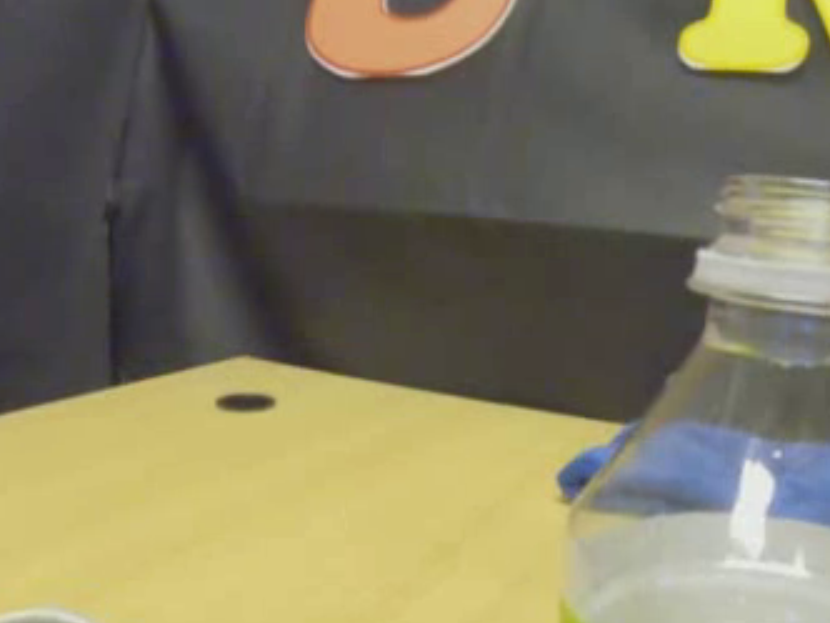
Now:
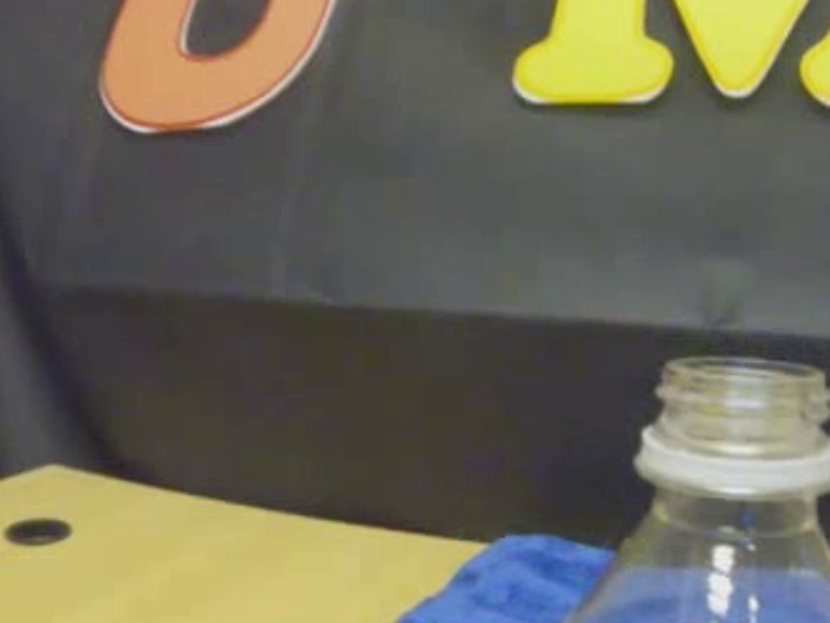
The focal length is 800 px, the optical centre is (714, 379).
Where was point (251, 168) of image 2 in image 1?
[449, 110]
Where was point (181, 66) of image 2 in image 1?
[384, 23]
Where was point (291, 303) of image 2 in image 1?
[481, 224]
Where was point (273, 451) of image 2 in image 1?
[453, 347]
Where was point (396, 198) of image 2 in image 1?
[578, 142]
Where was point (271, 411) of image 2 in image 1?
[455, 313]
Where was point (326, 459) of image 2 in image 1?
[500, 353]
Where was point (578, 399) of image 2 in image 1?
hidden
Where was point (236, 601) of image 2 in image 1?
[424, 450]
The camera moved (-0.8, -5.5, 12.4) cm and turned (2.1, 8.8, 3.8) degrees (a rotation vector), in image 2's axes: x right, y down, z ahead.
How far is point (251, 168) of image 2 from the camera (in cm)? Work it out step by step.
In image 1: (449, 110)
Lens distortion: too large to triangulate
Depth ≈ 57.2 cm
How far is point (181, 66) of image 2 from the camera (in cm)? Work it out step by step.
In image 1: (384, 23)
Lens distortion: too large to triangulate
Depth ≈ 58.3 cm
